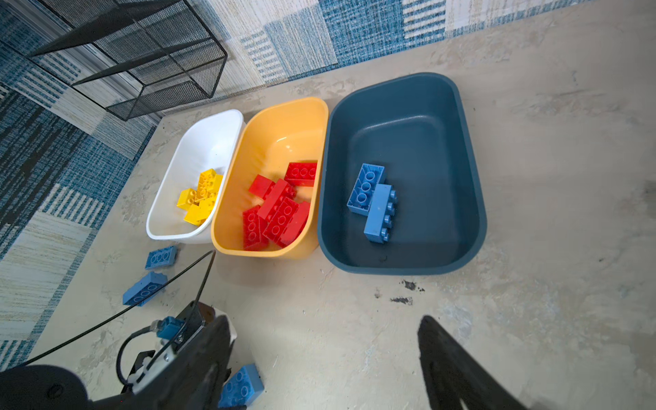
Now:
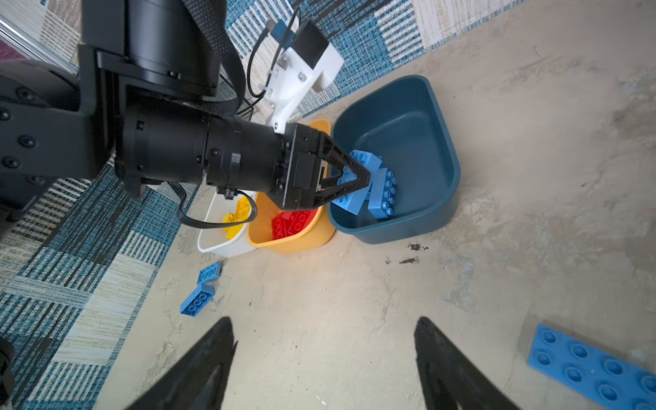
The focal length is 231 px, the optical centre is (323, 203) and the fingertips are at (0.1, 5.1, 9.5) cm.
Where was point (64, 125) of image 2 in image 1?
out of view
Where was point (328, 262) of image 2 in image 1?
[308, 279]
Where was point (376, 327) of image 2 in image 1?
[357, 370]
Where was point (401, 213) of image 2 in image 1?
[399, 243]
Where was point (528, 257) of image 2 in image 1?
[531, 328]
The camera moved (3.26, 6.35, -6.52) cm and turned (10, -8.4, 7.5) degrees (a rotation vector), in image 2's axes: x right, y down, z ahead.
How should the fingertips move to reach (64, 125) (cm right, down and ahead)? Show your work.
In image 1: out of view, so can't triangulate
Depth ≈ 12.3 cm
Right of the camera ≈ -13.9 cm
Down from the camera ≈ -3.9 cm
From the fingertips = (right, down, depth) − fingertips = (-13.9, -3.9, 12.3) − (0.1, 5.1, 9.5) = (-14.0, -9.0, 2.8) cm
Between the fingers? no
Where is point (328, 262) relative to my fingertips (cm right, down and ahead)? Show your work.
In image 1: (308, 279)
Lens distortion: small
Corrected for the turn = (308, 279) rotated by (-10, 8.4, -7.5) degrees = (356, 327)
Parallax in y = 327 − 262 = 65 px
Pixels from centre = 327 − 203 = 124 px
Depth = (focal length × move down − pixels from centre × move ahead) ÷ parallax = (231 × 6.35 − 124 × (-6.52)) ÷ 65 = (1466.85 − (-808.48)) ÷ 65 = 2275.33 ÷ 65 = 35.0 cm
Right of the camera ≈ 0.7 cm
Down from the camera ≈ 8.4 cm
From the fingertips = (right, down, depth) − fingertips = (0.7, 8.4, 35.0) − (0.1, 5.1, 9.5) = (0.6, 3.3, 25.5) cm
Between the fingers? no
